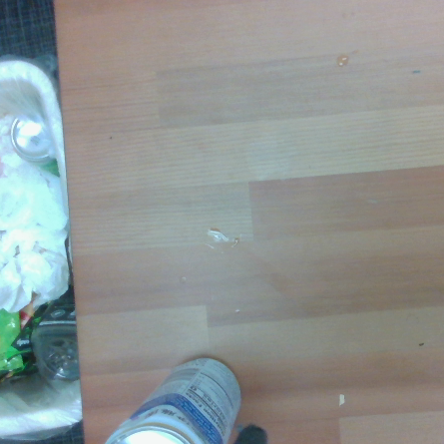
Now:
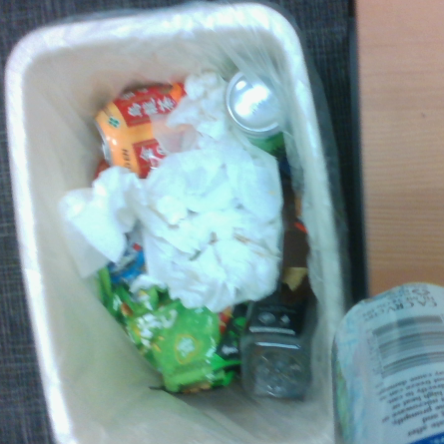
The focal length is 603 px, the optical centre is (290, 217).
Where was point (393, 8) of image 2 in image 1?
[84, 61]
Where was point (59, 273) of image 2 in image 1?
out of view
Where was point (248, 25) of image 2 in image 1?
[11, 77]
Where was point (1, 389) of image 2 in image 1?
out of view
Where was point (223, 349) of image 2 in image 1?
[18, 342]
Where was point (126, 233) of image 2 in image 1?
out of view
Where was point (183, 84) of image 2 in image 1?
out of view
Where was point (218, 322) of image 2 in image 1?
[18, 321]
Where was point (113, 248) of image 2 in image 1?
out of view
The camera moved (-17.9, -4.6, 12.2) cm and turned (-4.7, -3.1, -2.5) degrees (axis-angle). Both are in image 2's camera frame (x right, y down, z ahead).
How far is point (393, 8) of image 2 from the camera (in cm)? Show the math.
Same point in image 1: (84, 61)
Lens distortion: small
With the camera's turn undone = (84, 61) rotated by (4.7, 3.1, 2.5) degrees = (123, 2)
Shift in x = 123 - 393 = -270 px
Pixels from centre = 123 - 290 = -167 px
Depth = (focal length * move right - pixels from centre * move ahead) / shift = (603 * (-17.9) - (-167) * 12.2) / (-270) = (-10793.7 - (-2037.4)) / (-270) = -8756.3 / (-270) = 32.4 cm
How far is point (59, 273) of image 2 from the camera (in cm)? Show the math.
Same point in image 1: out of view, so can't triangulate
Depth by eye ≈ 45.3 cm
